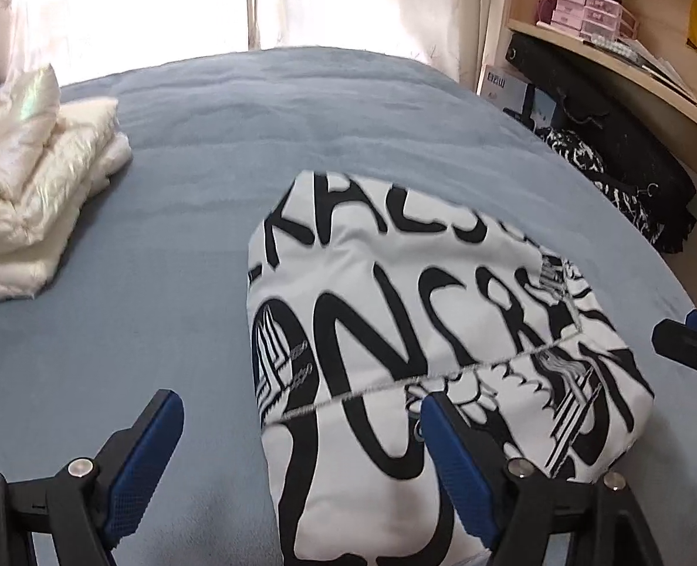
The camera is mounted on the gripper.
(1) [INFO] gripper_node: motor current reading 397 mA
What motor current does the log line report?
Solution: The log line reports a motor current of 397 mA.
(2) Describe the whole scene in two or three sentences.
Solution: A white cloth item with bold black lettering and drawings lies on a wide blue-grey fabric surface, with dark gripper fingers with blue pads in the foreground. A puffy cream-colored item is piled at the left, and a wooden shelf holding small items is at the upper right, with a black bag-like item below it. Bright light comes through pale curtains at the back.
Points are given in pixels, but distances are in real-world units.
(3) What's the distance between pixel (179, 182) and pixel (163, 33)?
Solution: Approx. 107.7 cm
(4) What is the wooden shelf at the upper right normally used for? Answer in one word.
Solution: Storage
